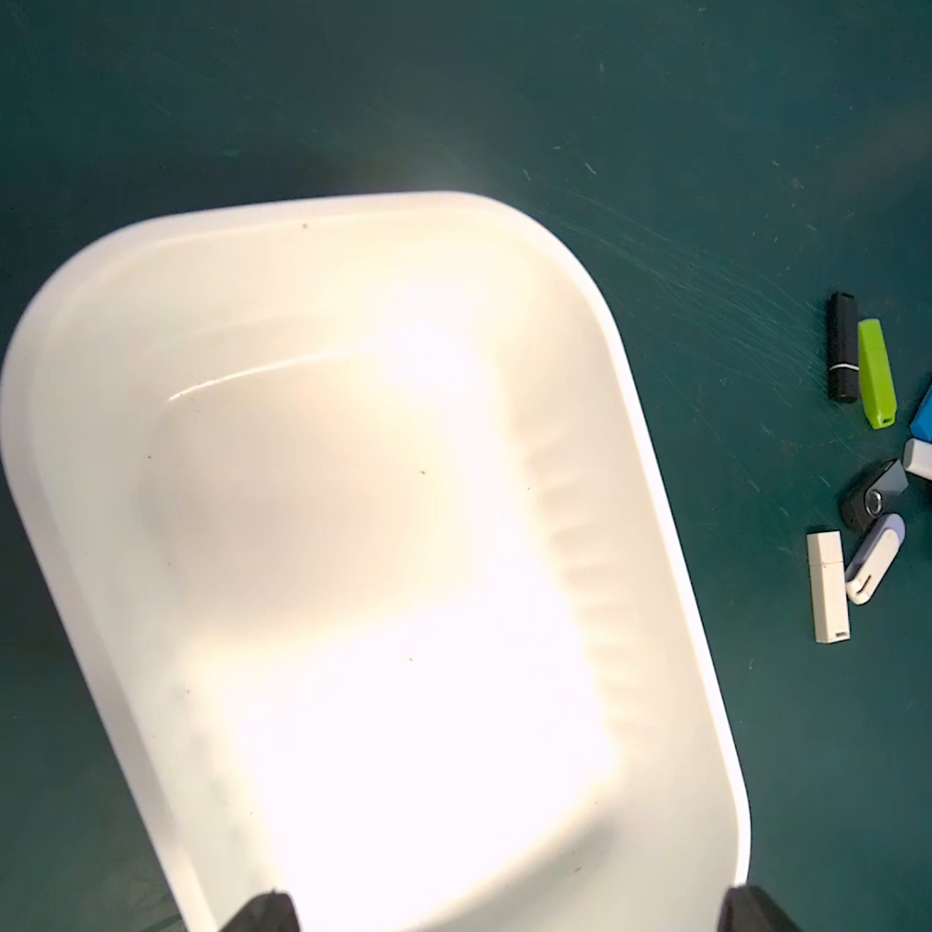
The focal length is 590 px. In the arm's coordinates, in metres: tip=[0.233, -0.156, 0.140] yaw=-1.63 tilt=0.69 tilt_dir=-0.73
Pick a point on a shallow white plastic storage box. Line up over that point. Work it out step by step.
Shallow white plastic storage box: pixel (14, 429)
Where the gripper would land: (353, 714)
Offset right in the image ≈ -0.082 m
Offset up in the image ≈ 0.074 m
Image right, in the arm's axes = (cos(yaw), sin(yaw)) = (cos(-1.63), sin(-1.63)) = (-0.059, -0.998)
Image up, in the arm's axes = (-sin(yaw), cos(yaw)) = (0.998, -0.059)
Move = offset right × image right + offset up × image up = -0.082 × (-0.059, -0.998) + 0.074 × (0.998, -0.059) = (0.079, 0.077) m
Target = tip + move = (0.233, -0.156) + (0.079, 0.077) = (0.312, -0.079) m
Distance to move = √(0.079² + 0.077²) = 0.110 m
Lined up already (within 0.02 m)? 0.110 ≥ 0.02, so no
